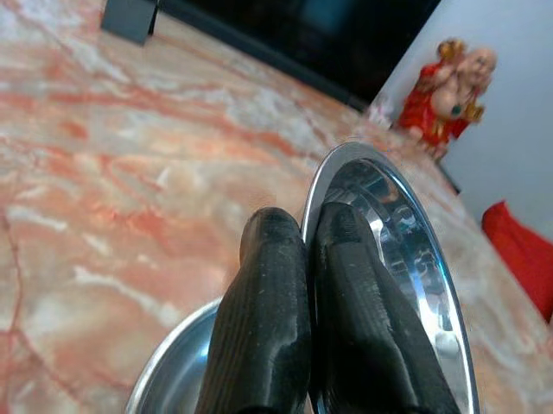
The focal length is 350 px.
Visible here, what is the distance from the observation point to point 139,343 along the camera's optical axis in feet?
0.67

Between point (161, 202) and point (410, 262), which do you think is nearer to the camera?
point (410, 262)

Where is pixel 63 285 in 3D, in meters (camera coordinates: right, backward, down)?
(-0.130, -0.210, 0.048)

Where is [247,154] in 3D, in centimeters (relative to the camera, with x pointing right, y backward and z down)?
(-3.9, -43.6, -6.5)

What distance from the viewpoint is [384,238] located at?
18.9cm

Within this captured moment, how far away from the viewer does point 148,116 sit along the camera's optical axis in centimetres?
39.7

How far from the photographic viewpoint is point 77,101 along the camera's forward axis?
35.8 cm

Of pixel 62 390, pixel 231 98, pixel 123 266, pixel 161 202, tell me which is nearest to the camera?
pixel 62 390

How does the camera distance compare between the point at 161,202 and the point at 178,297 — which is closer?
the point at 178,297

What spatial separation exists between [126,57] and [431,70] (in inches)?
44.97

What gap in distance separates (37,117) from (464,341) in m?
0.37

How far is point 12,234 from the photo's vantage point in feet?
0.72

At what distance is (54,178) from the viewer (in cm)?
26.8

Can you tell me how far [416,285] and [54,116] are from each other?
336 millimetres

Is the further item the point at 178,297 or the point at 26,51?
the point at 26,51

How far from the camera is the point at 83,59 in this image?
17.01 inches

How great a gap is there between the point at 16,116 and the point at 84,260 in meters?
0.17

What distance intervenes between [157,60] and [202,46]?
0.18 m

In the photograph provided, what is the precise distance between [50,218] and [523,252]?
104.5cm

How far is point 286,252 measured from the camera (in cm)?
7.2

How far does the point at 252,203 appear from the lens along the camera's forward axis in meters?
0.36

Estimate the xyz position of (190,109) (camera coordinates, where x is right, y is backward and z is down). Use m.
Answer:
(-0.115, -0.457, -0.127)

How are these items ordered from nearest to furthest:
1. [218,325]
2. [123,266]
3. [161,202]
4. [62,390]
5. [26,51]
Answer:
[218,325] < [62,390] < [123,266] < [161,202] < [26,51]
